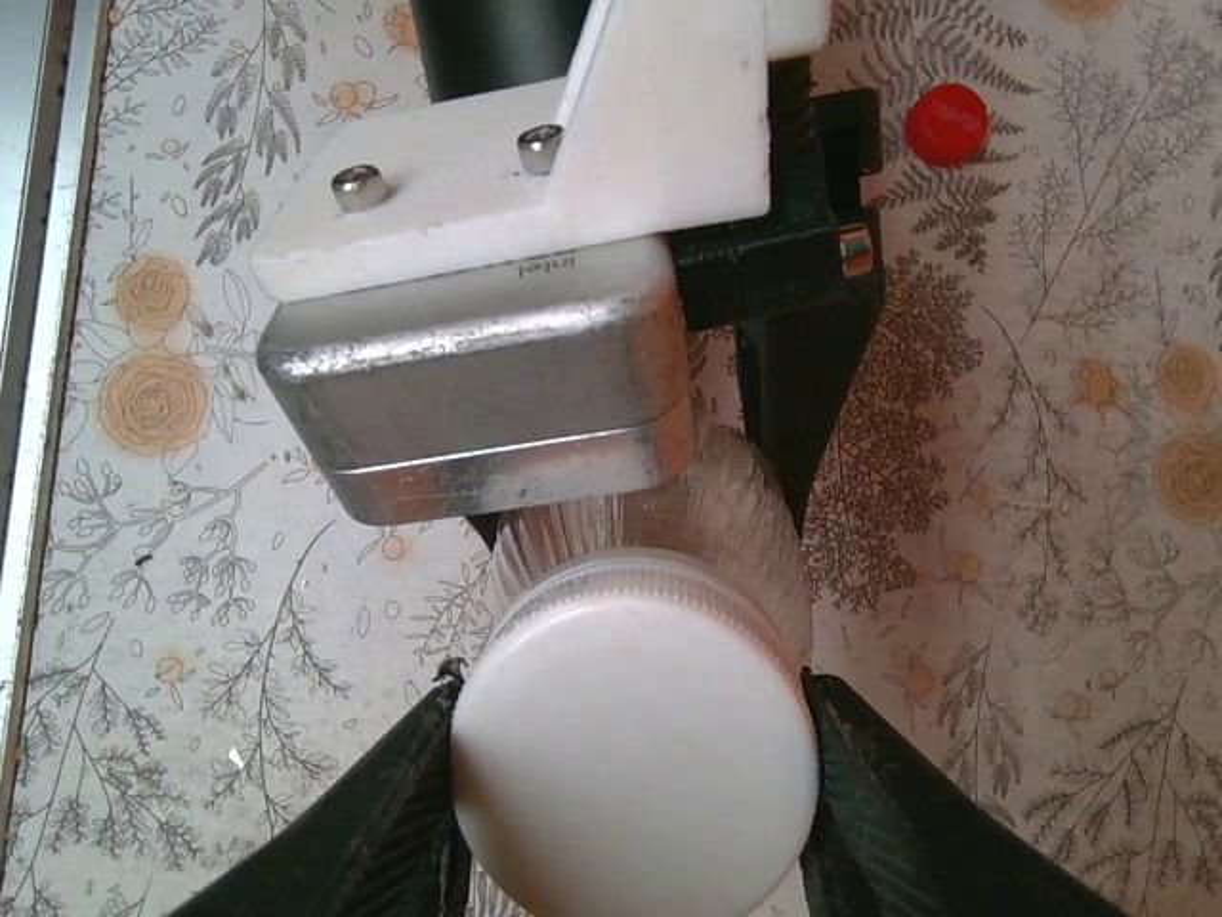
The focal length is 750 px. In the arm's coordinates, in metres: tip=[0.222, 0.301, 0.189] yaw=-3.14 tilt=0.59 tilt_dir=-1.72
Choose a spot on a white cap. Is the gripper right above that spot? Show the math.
White cap: pixel (634, 753)
Going straight down, the gripper lands at: (629, 714)
Gap right in the picture ~ -0.001 m
Gap up in the picture ~ 0.001 m
Picture right, in the arm's axes = (cos(yaw), sin(yaw)) = (cos(-3.14), sin(-3.14)) = (-1.000, -0.002)
Picture up, in the arm's axes = (-sin(yaw), cos(yaw)) = (0.002, -1.000)
Move = gap right * picture right + gap up * picture up = -0.001 * (-1.000, -0.002) + 0.001 * (0.002, -1.000) = (0.001, -0.001) m
Goal = tip + move = (0.222, 0.301) + (0.001, -0.001) = (0.223, 0.300) m
Length of the move = sqrt(0.001**2 + (-0.001)**2) = 0.001 m
Lined up (within 0.02 m)? 0.001 < 0.02, so yes
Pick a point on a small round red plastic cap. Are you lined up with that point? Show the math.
Small round red plastic cap: pixel (948, 119)
Going straight down, the gripper lands at: (629, 714)
Gap right in the picture ~ 0.145 m
Gap up in the picture ~ 0.186 m
Picture right, in the arm's axes = (cos(yaw), sin(yaw)) = (cos(-3.14), sin(-3.14)) = (-1.000, -0.002)
Picture up, in the arm's axes = (-sin(yaw), cos(yaw)) = (0.002, -1.000)
Move = gap right * picture right + gap up * picture up = 0.145 * (-1.000, -0.002) + 0.186 * (0.002, -1.000) = (-0.145, -0.186) m
Goal = tip + move = (0.222, 0.301) + (-0.145, -0.186) = (0.077, 0.115) m
Length of the move = sqrt((-0.145)**2 + (-0.186)**2) = 0.236 m
Lined up (within 0.02 m)? 0.236 >= 0.02, so no
